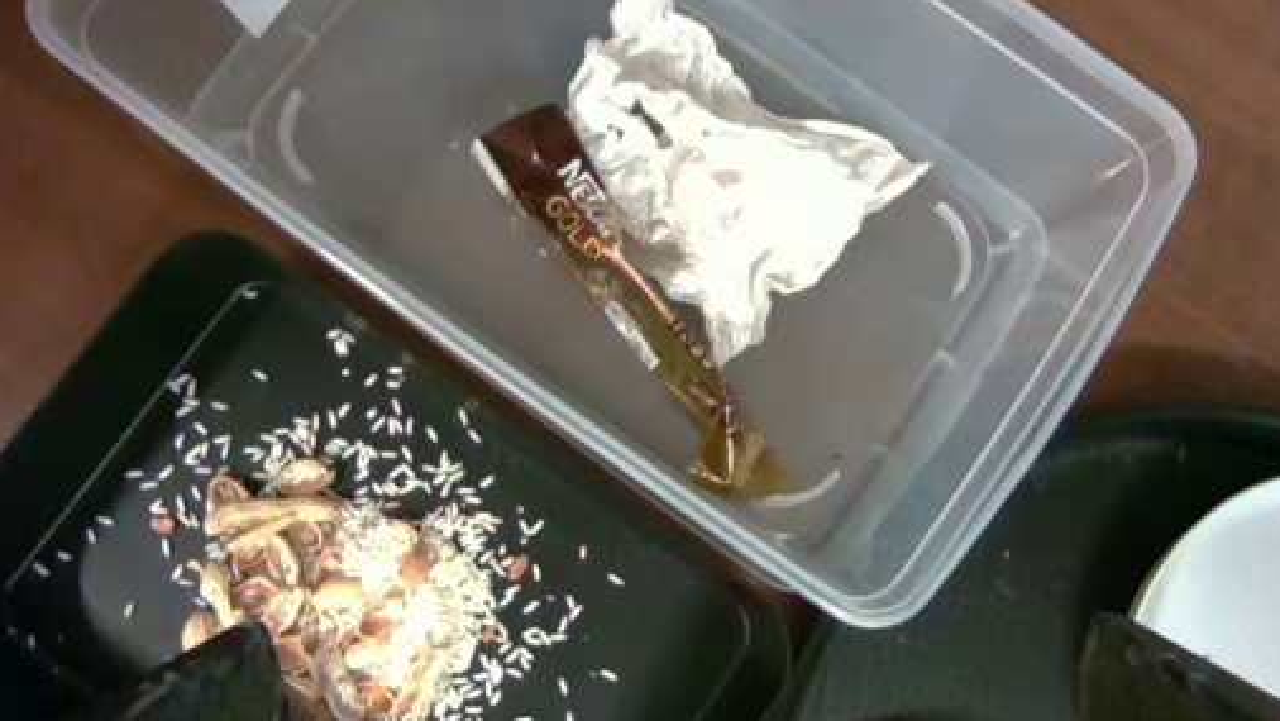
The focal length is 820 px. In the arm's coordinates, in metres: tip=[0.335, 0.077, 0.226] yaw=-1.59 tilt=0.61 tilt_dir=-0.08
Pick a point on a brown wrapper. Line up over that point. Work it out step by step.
Brown wrapper: at (529, 155)
Going straight down, the gripper lands at: (657, 549)
Error right in the picture ≈ -0.050 m
Error up in the picture ≈ 0.147 m
Picture right, in the arm's axes = (cos(yaw), sin(yaw)) = (cos(-1.59), sin(-1.59)) = (-0.019, -1.000)
Picture up, in the arm's axes = (-sin(yaw), cos(yaw)) = (1.000, -0.019)
Move = error right × picture right + error up × picture up = -0.050 × (-0.019, -1.000) + 0.147 × (1.000, -0.019) = (0.148, 0.047) m
Goal = tip + move = (0.335, 0.077) + (0.148, 0.047) = (0.483, 0.124) m
Distance to move = √(0.148² + 0.047²) = 0.155 m
Lined up before moving (within 0.02 m)? 0.155 ≥ 0.02, so no
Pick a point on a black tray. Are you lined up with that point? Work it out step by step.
Black tray: at (41, 648)
Going straight down, the gripper lands at: (657, 549)
Error right in the picture ≈ -0.231 m
Error up in the picture ≈ -0.038 m
Picture right, in the arm's axes = (cos(yaw), sin(yaw)) = (cos(-1.59), sin(-1.59)) = (-0.019, -1.000)
Picture up, in the arm's axes = (-sin(yaw), cos(yaw)) = (1.000, -0.019)
Move = error right × picture right + error up × picture up = -0.231 × (-0.019, -1.000) + (-0.038) × (1.000, -0.019) = (-0.034, 0.232) m
Goal = tip + move = (0.335, 0.077) + (-0.034, 0.232) = (0.301, 0.309) m
Distance to move = √((-0.034)² + 0.232²) = 0.234 m
Lined up (within 0.02 m)? 0.234 ≥ 0.02, so no
